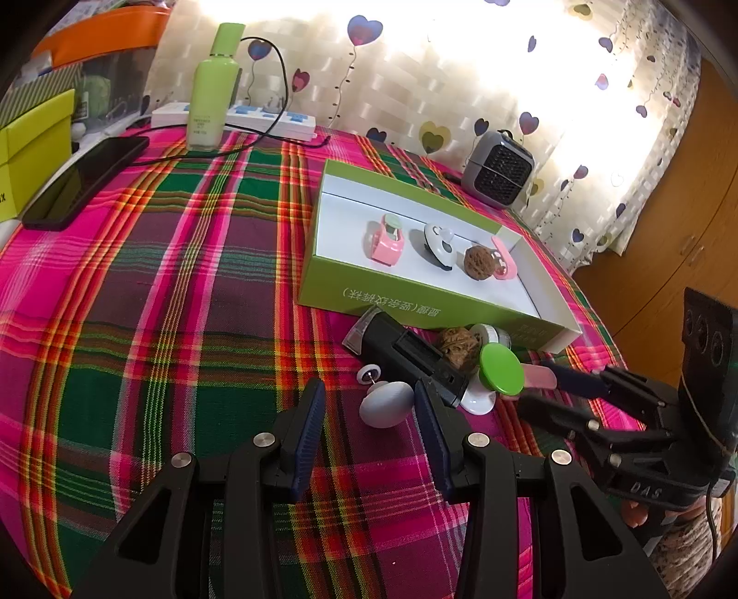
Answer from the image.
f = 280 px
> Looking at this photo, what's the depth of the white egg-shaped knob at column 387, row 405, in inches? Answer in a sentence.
The z-distance from the camera to the white egg-shaped knob at column 387, row 405 is 4.6 inches.
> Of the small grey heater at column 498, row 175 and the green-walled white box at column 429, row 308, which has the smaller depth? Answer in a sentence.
From the camera's viewpoint, the closer of the small grey heater at column 498, row 175 and the green-walled white box at column 429, row 308 is the green-walled white box.
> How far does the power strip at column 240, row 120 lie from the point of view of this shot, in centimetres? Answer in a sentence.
The depth of the power strip at column 240, row 120 is 29.2 centimetres.
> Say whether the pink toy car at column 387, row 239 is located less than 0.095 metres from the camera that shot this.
No.
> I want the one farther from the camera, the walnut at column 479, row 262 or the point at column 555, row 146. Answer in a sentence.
Comparing the point at column 555, row 146 and the walnut at column 479, row 262, the more distant object is the point at column 555, row 146.
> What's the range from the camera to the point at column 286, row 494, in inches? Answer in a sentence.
From the lens, the point at column 286, row 494 is about 2.5 inches away.
